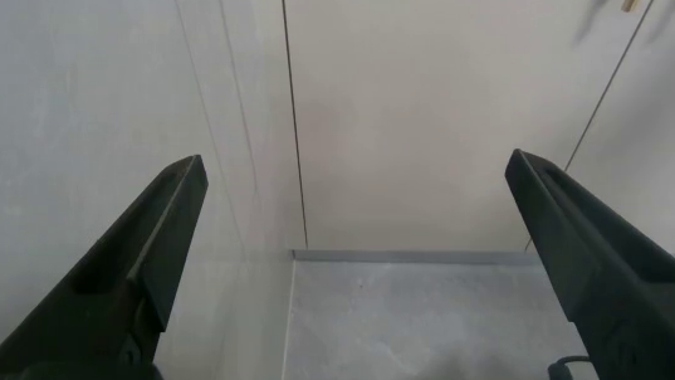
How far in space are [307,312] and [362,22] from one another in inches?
22.50

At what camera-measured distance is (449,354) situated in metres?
0.790

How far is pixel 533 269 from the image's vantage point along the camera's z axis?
91.0cm

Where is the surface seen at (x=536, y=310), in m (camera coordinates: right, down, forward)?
(0.406, 0.245, 0.848)

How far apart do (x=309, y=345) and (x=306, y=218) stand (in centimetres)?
24.9

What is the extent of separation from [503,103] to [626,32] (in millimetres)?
161

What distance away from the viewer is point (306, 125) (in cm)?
61.3

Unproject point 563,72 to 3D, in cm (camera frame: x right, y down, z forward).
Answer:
(29.9, -15.6, 54.6)

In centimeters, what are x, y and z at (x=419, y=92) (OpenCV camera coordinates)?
(11.3, -13.5, 57.0)

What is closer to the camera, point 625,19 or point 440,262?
point 625,19

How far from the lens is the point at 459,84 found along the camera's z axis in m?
0.560

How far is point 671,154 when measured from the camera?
64.5 centimetres

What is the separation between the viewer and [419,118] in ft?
1.973

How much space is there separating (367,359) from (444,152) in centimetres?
41.6

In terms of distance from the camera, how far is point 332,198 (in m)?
0.721

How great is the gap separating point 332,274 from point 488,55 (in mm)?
547

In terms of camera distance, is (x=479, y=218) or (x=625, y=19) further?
(x=479, y=218)

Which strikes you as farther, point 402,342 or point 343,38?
point 402,342

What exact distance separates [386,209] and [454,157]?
15.6 centimetres

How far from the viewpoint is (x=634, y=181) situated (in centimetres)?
68.9

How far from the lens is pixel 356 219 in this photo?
0.761m
